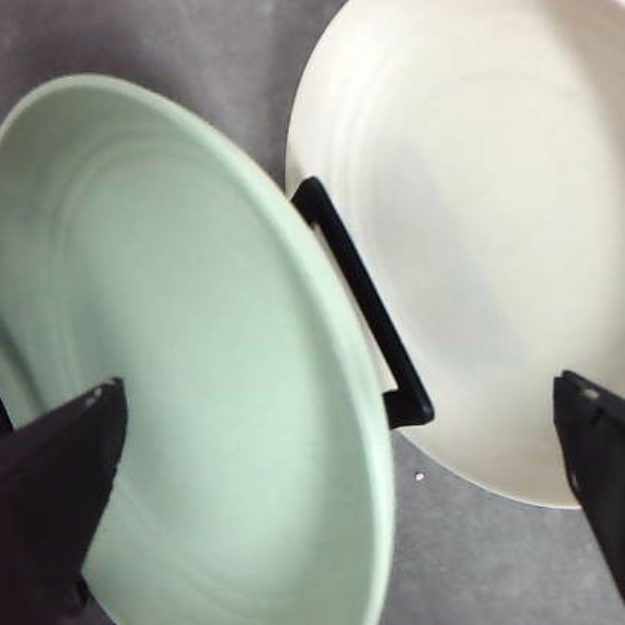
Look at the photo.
[request] How far is the green plate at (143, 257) laterally from where the fingertips are?
a) right by 7.0 centimeters b) left by 7.0 centimeters
[reply] b) left by 7.0 centimeters
[request] What forward advance puts the fingertips level with the green plate?
a) 7.8 centimeters b) 11.5 centimeters c) 5.3 centimeters
[reply] b) 11.5 centimeters
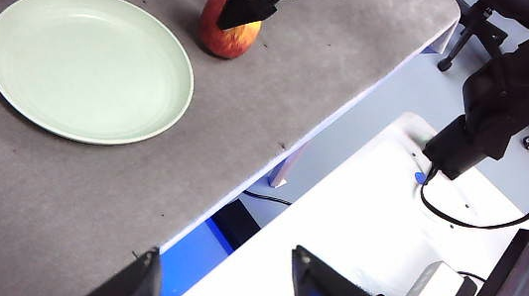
[request] How far is the green plate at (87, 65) laterally from where the fingertips are?
a) right by 14.4 centimeters b) left by 14.4 centimeters
[reply] b) left by 14.4 centimeters
[request] What forward advance puts the fingertips level with the green plate?
a) 36.4 centimeters b) 22.6 centimeters c) 58.7 centimeters
[reply] a) 36.4 centimeters
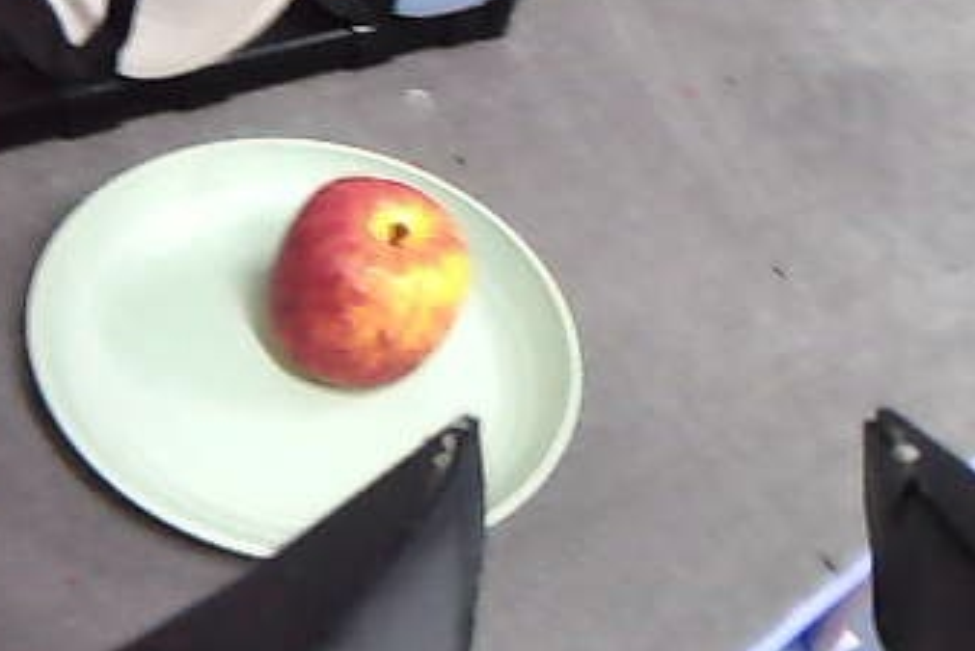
[request] How far is the apple laterally from where the fingertips are?
a) left by 10.8 centimeters b) right by 10.8 centimeters
[reply] a) left by 10.8 centimeters
[request] What forward advance puts the fingertips level with the green plate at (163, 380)?
a) 51.1 centimeters b) 30.8 centimeters
[reply] b) 30.8 centimeters
